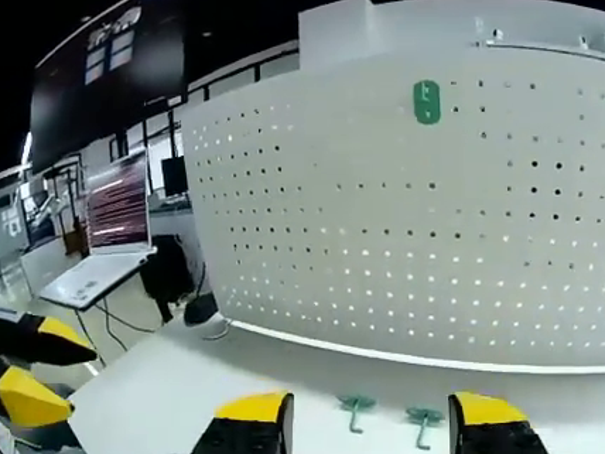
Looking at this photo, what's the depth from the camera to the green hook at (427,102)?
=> Depth: 9.9 inches.
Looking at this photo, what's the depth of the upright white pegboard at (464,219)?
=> Depth: 10.4 inches.
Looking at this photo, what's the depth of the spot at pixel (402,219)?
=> Depth: 11.8 inches.
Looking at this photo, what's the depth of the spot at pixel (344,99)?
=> Depth: 11.6 inches.
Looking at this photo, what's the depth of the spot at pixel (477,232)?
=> Depth: 10.2 inches.
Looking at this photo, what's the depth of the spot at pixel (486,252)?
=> Depth: 10.2 inches.
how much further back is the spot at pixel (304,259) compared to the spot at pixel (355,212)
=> Depth difference is 2.2 inches.
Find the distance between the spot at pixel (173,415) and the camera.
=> The camera is 12.1 inches from the spot at pixel (173,415).
